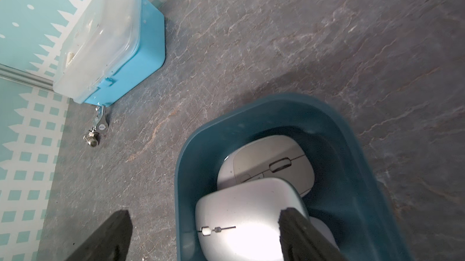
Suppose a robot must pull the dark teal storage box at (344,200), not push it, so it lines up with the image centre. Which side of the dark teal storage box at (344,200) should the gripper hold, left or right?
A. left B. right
A. left
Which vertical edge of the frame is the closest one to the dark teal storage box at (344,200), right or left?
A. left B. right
B. right
